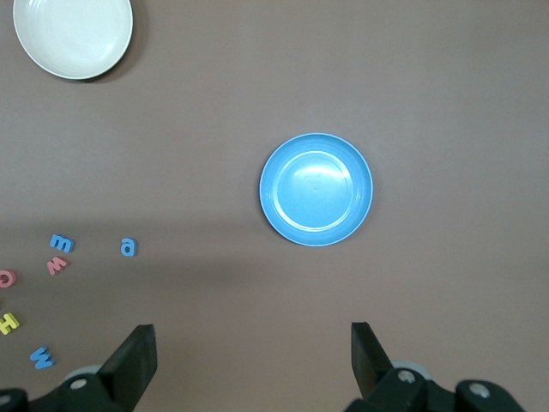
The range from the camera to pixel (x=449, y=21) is 57.6cm.
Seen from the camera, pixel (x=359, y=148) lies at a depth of 59.5cm.
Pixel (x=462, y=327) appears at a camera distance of 62.2cm.
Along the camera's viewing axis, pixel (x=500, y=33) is 57.8cm out.
